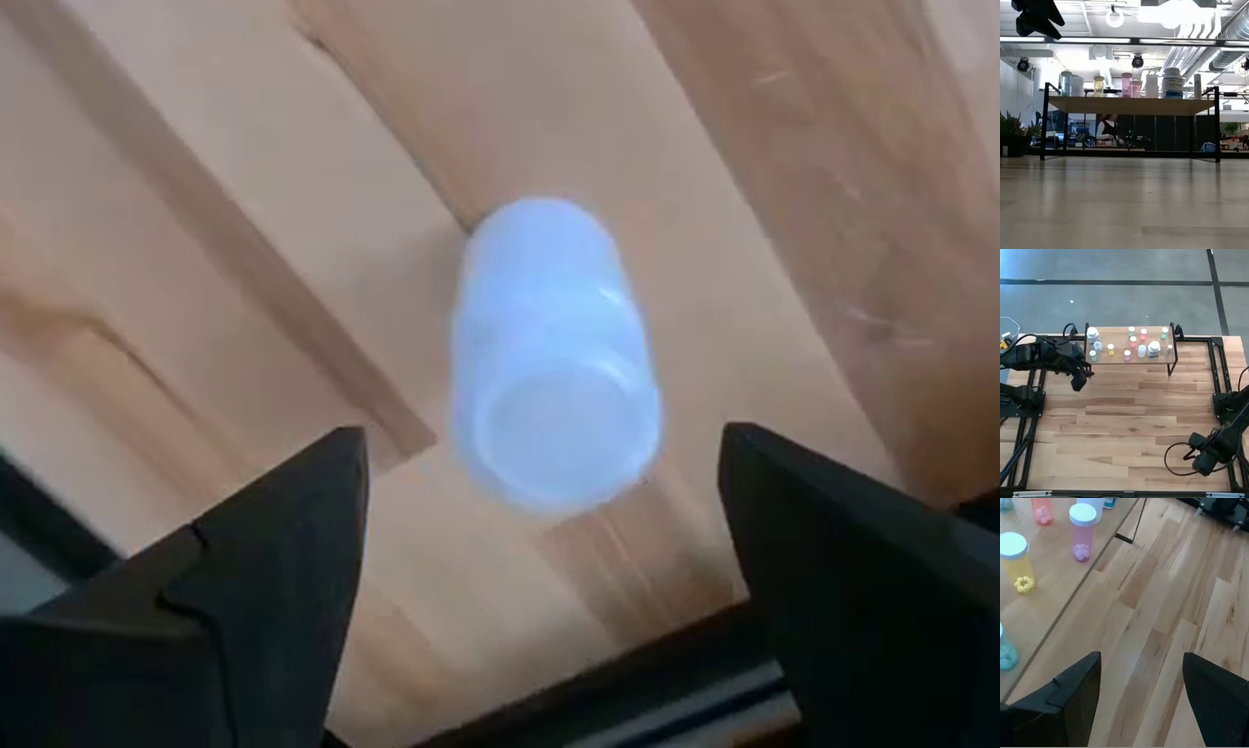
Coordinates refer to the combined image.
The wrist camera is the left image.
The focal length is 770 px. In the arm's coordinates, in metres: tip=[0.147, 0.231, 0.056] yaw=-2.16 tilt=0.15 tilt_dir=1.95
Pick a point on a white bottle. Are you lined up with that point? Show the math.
White bottle: pixel (553, 359)
Where the gripper would land: (557, 452)
Offset right in the image ≈ -0.001 m
Offset up in the image ≈ 0.014 m
Image right, in the arm's axes = (cos(yaw), sin(yaw)) = (cos(-2.16), sin(-2.16)) = (-0.556, -0.831)
Image up, in the arm's axes = (-sin(yaw), cos(yaw)) = (0.831, -0.556)
Move = offset right × image right + offset up × image up = -0.001 × (-0.556, -0.831) + 0.014 × (0.831, -0.556) = (0.012, -0.007) m
Target = tip + move = (0.147, 0.231) + (0.012, -0.007) = (0.159, 0.224) m
Length of the move = √(0.012² + (-0.007)²) = 0.014 m
Lined up (within 0.02 m)? 0.014 < 0.02, so yes
